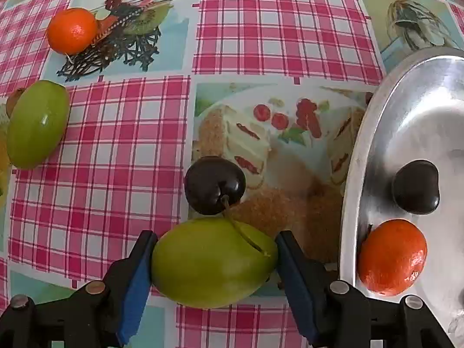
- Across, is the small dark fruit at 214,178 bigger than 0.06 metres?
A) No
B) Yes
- A
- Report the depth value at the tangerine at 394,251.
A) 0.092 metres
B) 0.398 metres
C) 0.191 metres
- A
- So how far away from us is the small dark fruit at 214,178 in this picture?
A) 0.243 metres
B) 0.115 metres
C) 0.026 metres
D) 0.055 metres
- B
